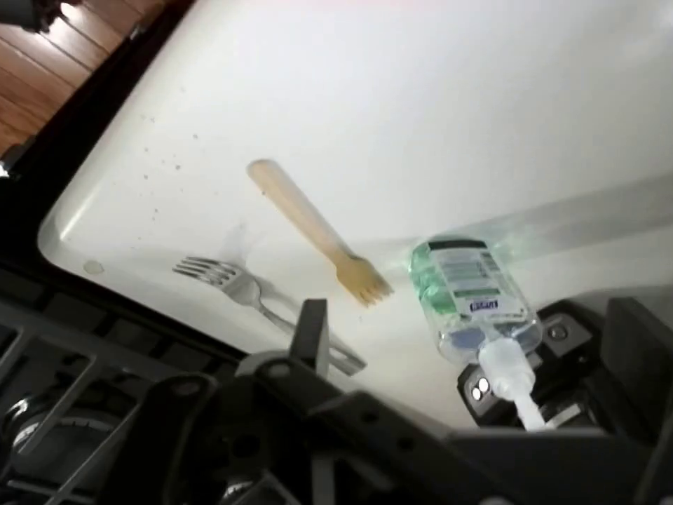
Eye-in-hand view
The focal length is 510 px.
<question>Tell me how far into the scene the metal fork @ (242,288) sits, measured from the camera. Use mm.</question>
<answer>Approximately 406 millimeters.</answer>
<question>Tell me how far into the scene the wooden fork @ (313,221) sits, measured from the camera. Use mm.</question>
<answer>Approximately 380 millimeters.</answer>
<question>Tell me how far into the scene the spot at (596,78) sits, measured from the camera. Use mm.</question>
<answer>Approximately 339 millimeters.</answer>
<question>Tell me how far into the scene the spot at (223,146) sits, measured from the camera. Use mm.</question>
<answer>Approximately 342 millimeters.</answer>
